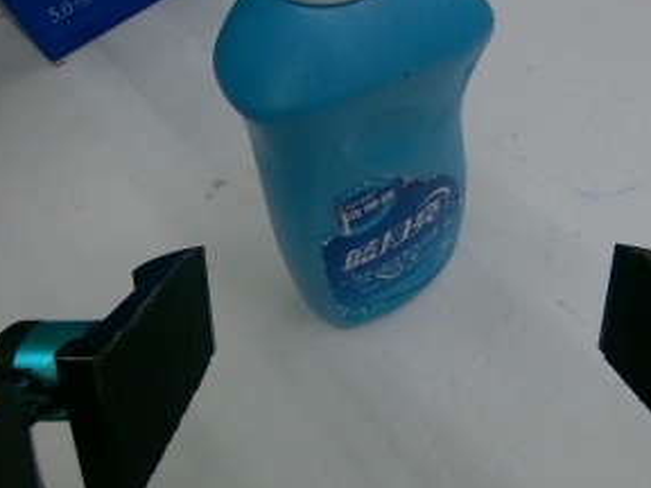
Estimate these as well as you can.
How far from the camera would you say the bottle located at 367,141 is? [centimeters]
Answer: Roughly 14.7 cm.
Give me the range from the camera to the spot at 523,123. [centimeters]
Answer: The depth is 30.5 cm.
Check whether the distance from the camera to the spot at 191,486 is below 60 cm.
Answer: yes
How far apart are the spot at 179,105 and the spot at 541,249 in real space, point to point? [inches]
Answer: Close to 10.2 in.
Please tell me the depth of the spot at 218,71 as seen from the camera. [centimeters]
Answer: About 14.2 cm.
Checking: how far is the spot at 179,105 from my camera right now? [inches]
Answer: Estimated at 13.8 in.
